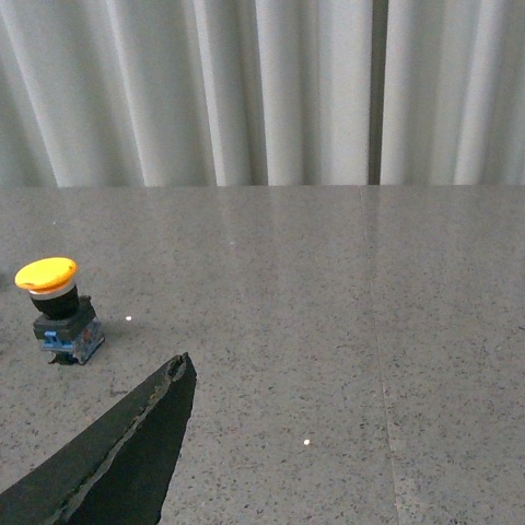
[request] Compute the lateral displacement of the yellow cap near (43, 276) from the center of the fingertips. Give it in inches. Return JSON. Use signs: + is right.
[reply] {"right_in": -8.0}
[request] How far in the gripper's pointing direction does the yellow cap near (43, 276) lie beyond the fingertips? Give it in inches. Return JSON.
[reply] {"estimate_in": 7.2}
